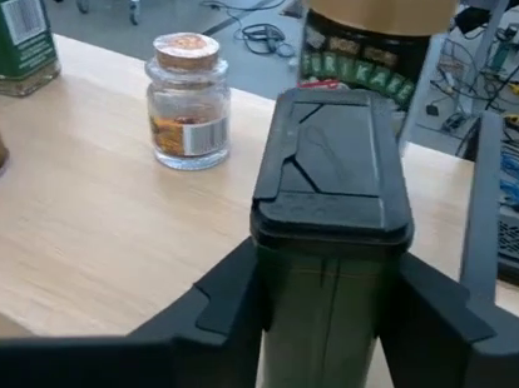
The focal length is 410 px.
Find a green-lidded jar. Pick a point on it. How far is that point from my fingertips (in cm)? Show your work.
Where the fingertips would meet: pixel (320, 255), depth ≈ 10.9 cm
Green-lidded jar: pixel (331, 207), depth ≈ 7.5 cm
Ahead = object depth − fingertip depth = 7.5 − 10.9 = -3.4 cm
Right of the fingertips ≈ -0.1 cm
Down from the fingertips ≈ -1.5 cm
Straight-line distance = √(ahead² + right² + down²) = √((-3.4)² + (-0.1)² + (-1.5)²) = 3.7 cm
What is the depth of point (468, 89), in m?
2.479
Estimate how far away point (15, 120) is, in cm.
23.1
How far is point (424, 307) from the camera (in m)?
0.073
